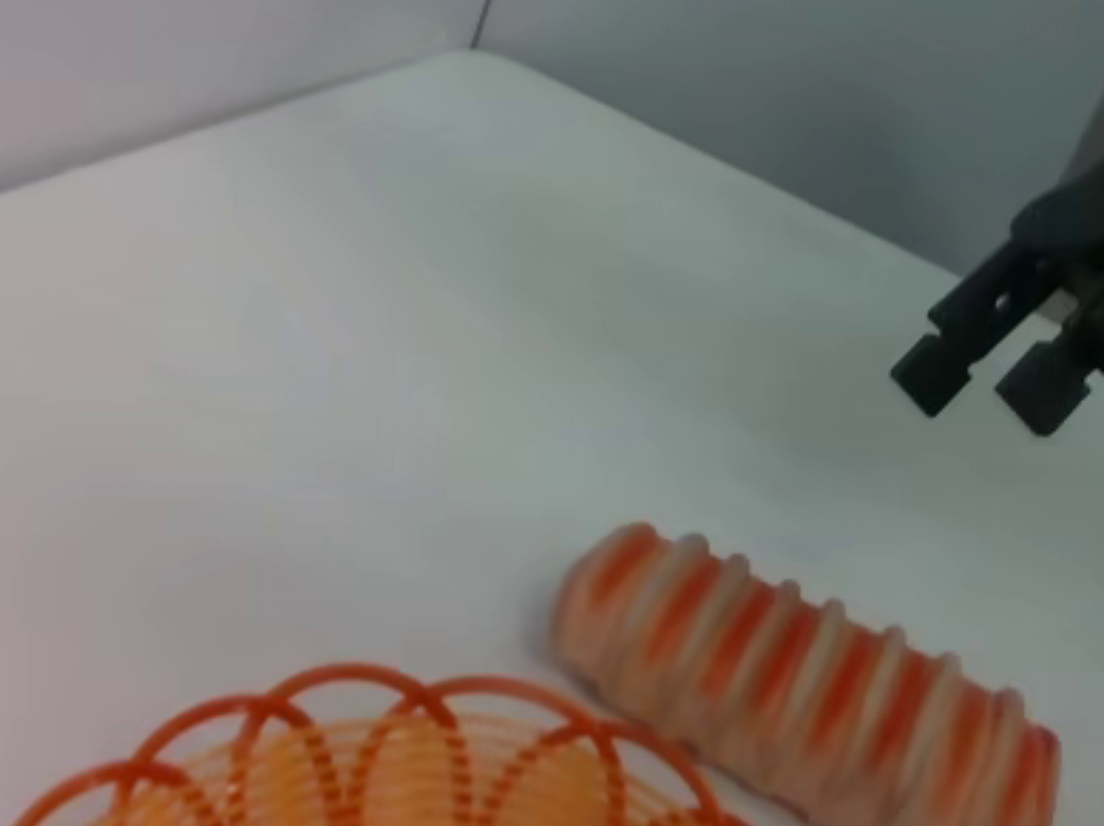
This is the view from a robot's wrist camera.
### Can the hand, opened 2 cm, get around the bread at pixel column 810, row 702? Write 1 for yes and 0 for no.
0

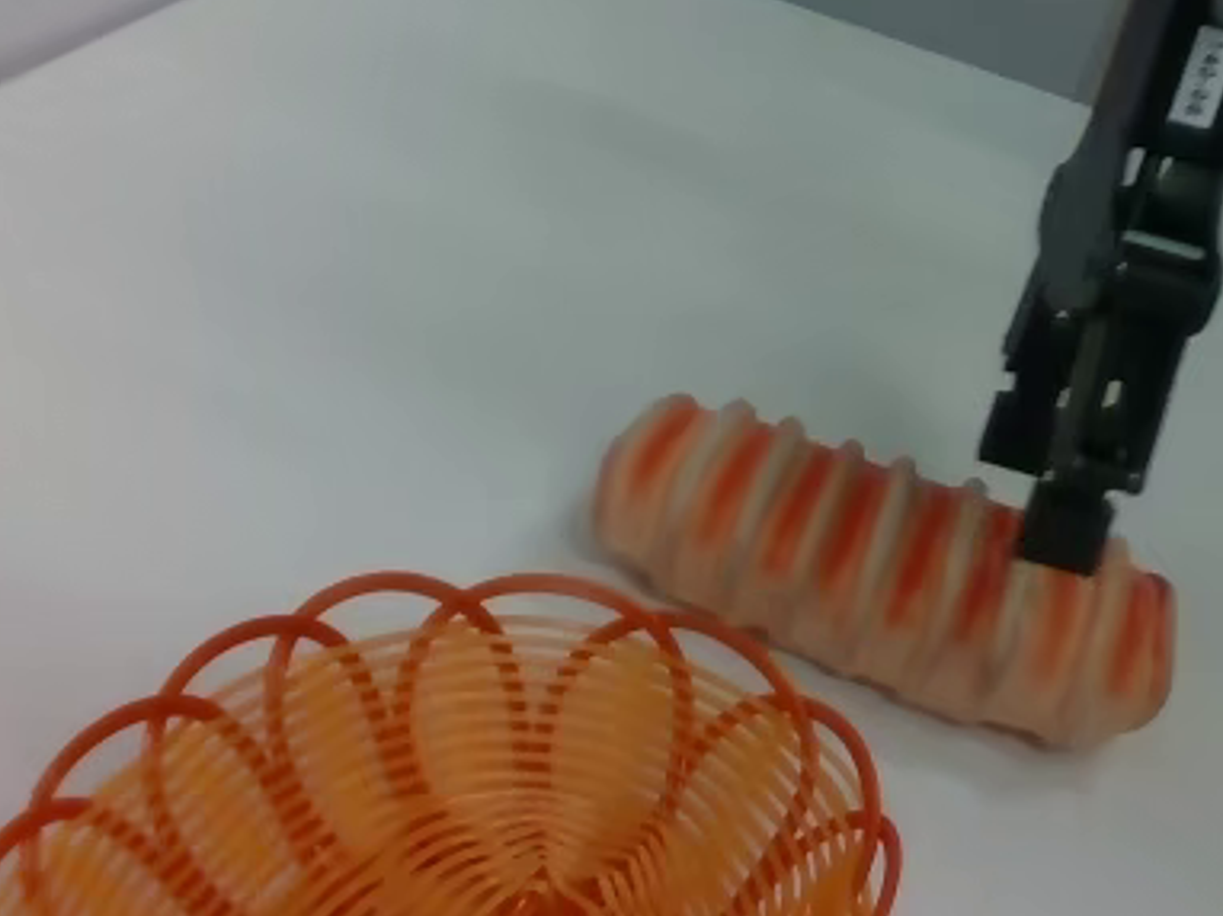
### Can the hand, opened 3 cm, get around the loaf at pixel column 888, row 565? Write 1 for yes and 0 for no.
0

